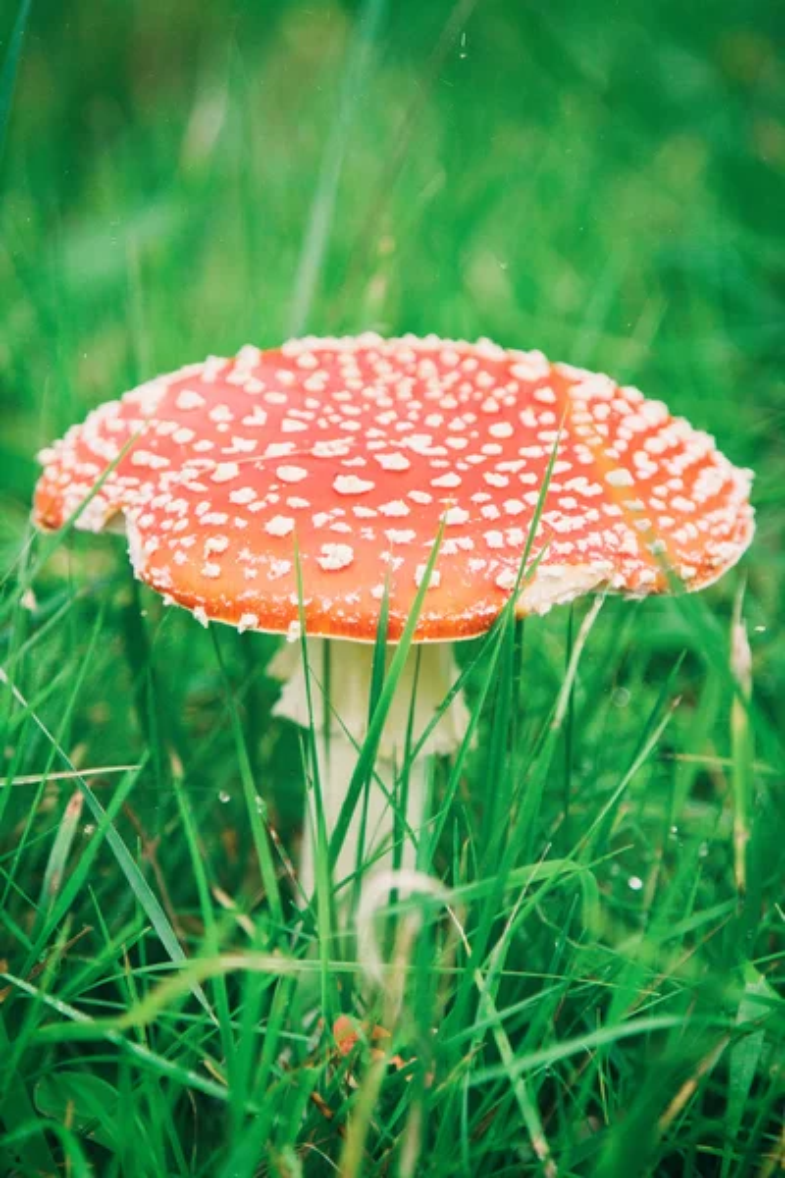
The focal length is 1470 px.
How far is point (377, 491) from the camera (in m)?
0.27
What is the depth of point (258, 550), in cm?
26.1
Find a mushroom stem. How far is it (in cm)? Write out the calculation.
Location: (346, 737)
Opposite edges: (346, 896), (371, 646)
Apparent span = sqrt((371 - 346)**2 + (896 - 646)**2) = 251 px
Real span ~ 5.6 cm
Distance from the camera = focal length * real span / apparent span = 1470 * 5.6 / 251 = 32.8 cm
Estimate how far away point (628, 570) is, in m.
0.27
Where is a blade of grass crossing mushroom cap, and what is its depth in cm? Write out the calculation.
Location: (385, 705)
Opposite edges: (334, 858), (444, 525)
Apparent span = sqrt((444 - 334)**2 + (858 - 525)**2) = 351 px
Real span ~ 5.9 cm
Distance from the camera = focal length * real span / apparent span = 1470 * 5.9 / 351 = 24.7 cm
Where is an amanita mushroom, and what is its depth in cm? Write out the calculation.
Location: (383, 507)
Opposite edges: (36, 513), (748, 507)
Apparent span = sqrt((748 - 36)**2 + (513 - 507)**2) = 712 px
Real span ~ 13.5 cm
Distance from the camera = focal length * real span / apparent span = 1470 * 13.5 / 712 = 27.9 cm
